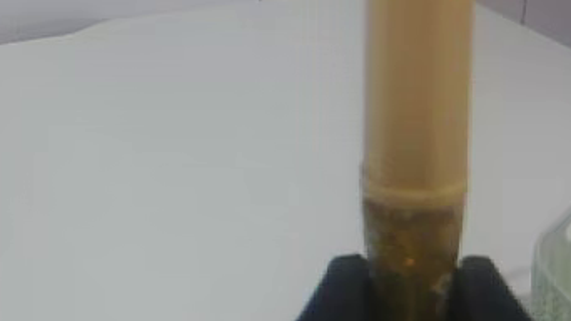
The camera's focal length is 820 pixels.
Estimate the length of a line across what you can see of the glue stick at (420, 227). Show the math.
Actual size ≈ 1.3 cm
Edge pixels: (364, 226), (461, 229)
Apparent size = √((461 - 364)² + (229 - 226)²) = 97 px
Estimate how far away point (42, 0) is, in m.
0.766
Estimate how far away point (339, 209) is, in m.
0.546
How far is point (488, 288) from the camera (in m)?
0.106
